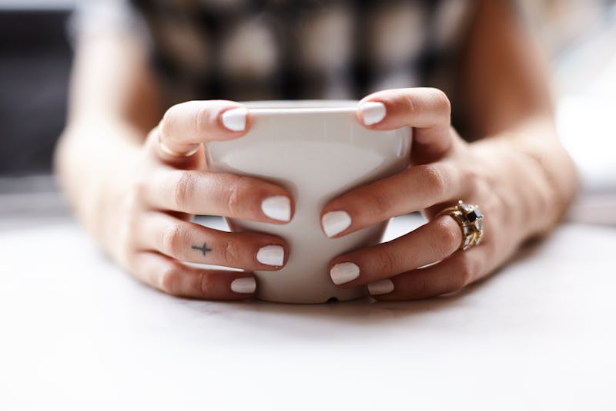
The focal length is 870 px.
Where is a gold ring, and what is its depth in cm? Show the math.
Position in the image: (467, 223)
Opposite edges: (457, 202), (477, 244)
Span in the image = √((477 - 457)² + (244 - 202)²) = 47 px
Actual span ≈ 2.2 cm
Depth = focal length × actual span / span in the image = 870 × 2.2 / 47 = 40.7 cm
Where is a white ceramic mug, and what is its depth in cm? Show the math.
Position in the image: (312, 180)
Opposite edges: (304, 302), (315, 100)
Span in the image = √((315 - 304)² + (302 - 100)²) = 202 px
Actual span ≈ 8.7 cm
Depth = focal length × actual span / span in the image = 870 × 8.7 / 202 = 37.5 cm
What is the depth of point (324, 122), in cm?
35.9
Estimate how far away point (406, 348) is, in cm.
35.3
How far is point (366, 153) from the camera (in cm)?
37.5
